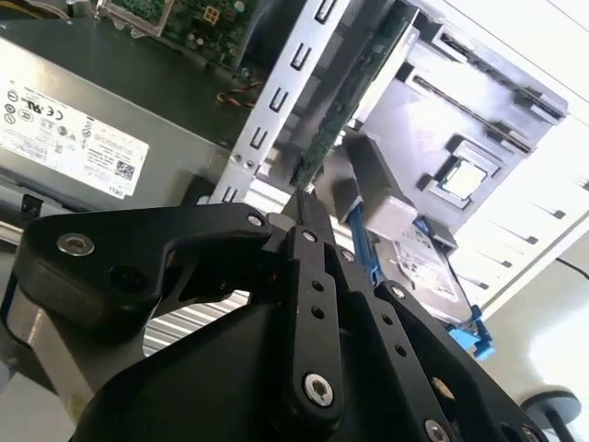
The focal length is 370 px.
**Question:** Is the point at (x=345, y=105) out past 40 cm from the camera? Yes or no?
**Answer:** no

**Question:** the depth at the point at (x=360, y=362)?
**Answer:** Its depth is about 8.3 cm.

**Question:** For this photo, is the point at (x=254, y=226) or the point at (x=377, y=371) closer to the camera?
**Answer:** the point at (x=377, y=371)

